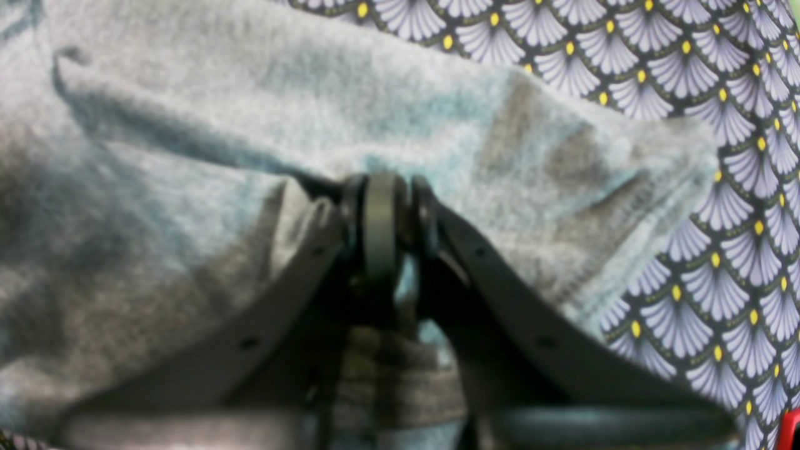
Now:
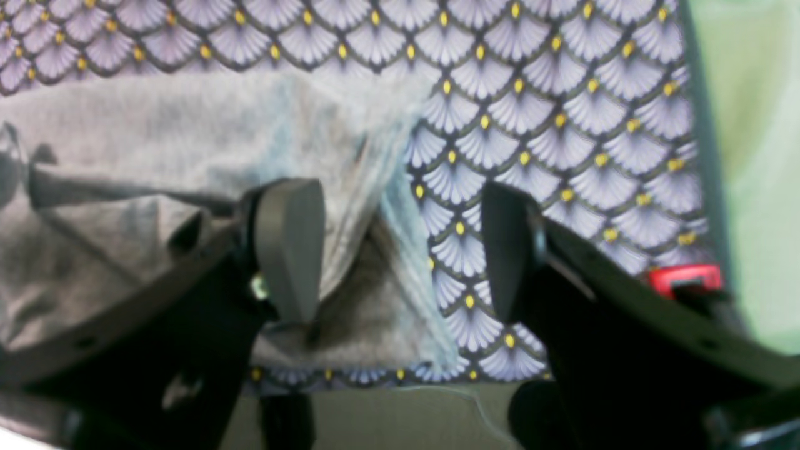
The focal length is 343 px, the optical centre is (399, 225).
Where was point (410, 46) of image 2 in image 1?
[603, 92]
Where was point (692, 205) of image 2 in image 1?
out of view
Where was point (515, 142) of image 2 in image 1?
[709, 236]
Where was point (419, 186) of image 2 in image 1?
hidden
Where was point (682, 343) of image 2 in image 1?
on the gripper
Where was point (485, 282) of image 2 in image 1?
hidden
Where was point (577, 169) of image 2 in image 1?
[771, 288]
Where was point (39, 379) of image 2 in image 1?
on the gripper
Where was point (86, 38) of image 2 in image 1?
out of view
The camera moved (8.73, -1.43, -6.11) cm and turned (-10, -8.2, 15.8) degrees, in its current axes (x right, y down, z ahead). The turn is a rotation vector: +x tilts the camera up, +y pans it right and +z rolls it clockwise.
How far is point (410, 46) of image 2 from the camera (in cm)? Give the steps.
Match in image 1: (603, 92)
Lens distortion: small
Corrected for the turn = (603, 92) rotated by (10, 8.2, -15.8) degrees = (639, -73)
Shift in x = 639 - 410 = 229 px
Pixels from centre = 639 - 399 = 240 px
Depth = (focal length × move right - pixels from centre × move ahead) / shift = (343 × 8.73 - 240 × (-6.11)) / 229 = (2994.39 - (-1466.4)) / 229 = 4460.79 / 229 = 19.5 cm
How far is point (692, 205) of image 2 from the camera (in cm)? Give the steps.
Match in image 1: out of view, so can't triangulate
Depth ≈ 18.4 cm
